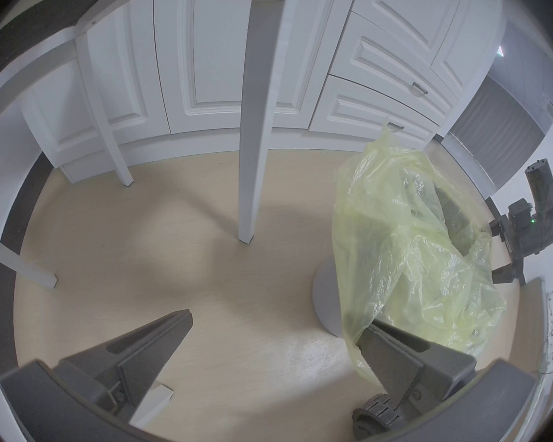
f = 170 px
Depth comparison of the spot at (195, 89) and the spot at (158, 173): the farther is the spot at (158, 173).
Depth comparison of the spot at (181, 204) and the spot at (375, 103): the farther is the spot at (375, 103).
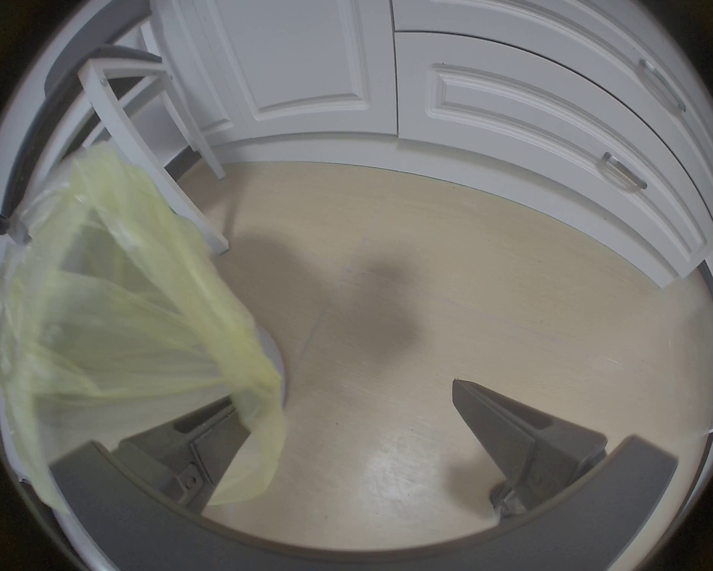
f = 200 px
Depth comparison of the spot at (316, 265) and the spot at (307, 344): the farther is the spot at (316, 265).
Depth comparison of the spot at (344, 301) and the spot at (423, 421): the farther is the spot at (344, 301).
